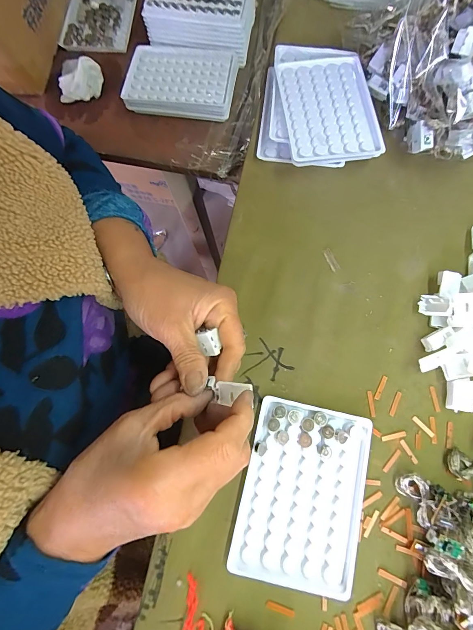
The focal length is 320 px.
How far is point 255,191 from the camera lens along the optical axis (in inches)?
13.19

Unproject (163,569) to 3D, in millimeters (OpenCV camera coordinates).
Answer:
(-52, 194, 262)

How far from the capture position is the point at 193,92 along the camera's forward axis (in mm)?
395

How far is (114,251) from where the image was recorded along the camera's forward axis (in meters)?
0.272

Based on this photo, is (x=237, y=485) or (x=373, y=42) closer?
(x=237, y=485)

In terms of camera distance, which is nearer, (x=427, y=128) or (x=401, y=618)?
(x=401, y=618)

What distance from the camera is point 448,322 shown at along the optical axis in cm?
26.9

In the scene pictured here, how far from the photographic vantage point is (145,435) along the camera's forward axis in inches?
8.14

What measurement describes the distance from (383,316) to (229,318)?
0.494 feet

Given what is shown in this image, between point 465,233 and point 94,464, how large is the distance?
373mm

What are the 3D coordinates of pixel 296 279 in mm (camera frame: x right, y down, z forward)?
(62, -35, 309)

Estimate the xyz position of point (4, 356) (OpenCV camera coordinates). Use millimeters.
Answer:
(-148, 26, 231)

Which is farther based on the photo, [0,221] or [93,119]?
[93,119]

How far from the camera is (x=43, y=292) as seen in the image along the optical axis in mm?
236

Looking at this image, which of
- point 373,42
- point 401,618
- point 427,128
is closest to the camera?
point 401,618

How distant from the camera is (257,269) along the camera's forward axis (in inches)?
12.46

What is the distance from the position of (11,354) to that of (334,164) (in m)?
0.326

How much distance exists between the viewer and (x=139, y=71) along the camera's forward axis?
0.410m

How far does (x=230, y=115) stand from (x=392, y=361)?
1.171ft

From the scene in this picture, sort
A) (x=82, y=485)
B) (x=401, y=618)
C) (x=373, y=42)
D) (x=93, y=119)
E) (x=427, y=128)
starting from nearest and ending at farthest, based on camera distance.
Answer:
1. (x=82, y=485)
2. (x=401, y=618)
3. (x=427, y=128)
4. (x=373, y=42)
5. (x=93, y=119)

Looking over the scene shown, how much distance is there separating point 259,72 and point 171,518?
1.605 feet

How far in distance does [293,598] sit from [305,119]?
0.425 m

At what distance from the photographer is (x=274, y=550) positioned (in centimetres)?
25.3
